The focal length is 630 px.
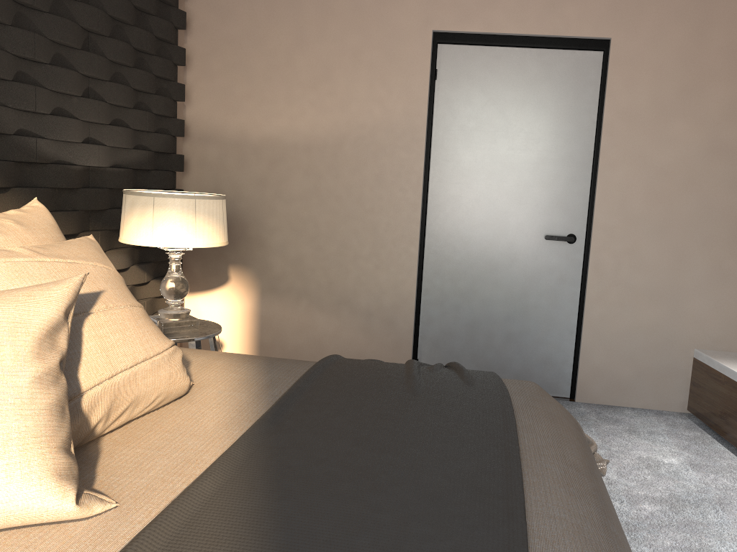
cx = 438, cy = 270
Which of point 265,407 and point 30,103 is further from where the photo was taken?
point 30,103

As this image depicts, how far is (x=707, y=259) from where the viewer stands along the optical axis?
141 inches

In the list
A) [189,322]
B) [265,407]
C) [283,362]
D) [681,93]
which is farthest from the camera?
[681,93]

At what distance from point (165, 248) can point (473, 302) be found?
5.77 ft

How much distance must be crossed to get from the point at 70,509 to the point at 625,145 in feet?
10.5

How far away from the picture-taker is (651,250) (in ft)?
11.9

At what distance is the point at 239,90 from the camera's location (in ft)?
12.3

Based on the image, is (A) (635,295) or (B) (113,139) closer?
(B) (113,139)

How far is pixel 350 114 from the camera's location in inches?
146

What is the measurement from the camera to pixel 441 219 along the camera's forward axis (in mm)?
3777

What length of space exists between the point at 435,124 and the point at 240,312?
65.6 inches

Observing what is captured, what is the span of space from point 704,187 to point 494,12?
1527 millimetres

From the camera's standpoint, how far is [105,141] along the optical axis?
2.97 m

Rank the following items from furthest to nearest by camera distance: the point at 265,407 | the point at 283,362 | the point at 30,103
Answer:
the point at 30,103 > the point at 283,362 > the point at 265,407

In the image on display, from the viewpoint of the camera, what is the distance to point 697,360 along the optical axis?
11.9 ft

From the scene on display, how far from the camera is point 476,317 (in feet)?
12.5

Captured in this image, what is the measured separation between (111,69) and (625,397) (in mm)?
3227

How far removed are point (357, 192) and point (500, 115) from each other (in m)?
0.95

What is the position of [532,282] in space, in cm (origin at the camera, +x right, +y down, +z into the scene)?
(56, 8, 376)

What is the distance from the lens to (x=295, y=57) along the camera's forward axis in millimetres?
3701

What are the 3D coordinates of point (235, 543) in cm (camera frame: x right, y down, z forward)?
(-32, 43, 99)

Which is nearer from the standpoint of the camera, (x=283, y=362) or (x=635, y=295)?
(x=283, y=362)

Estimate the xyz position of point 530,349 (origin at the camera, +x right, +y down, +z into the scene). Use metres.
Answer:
(0.56, 0.48, 3.81)
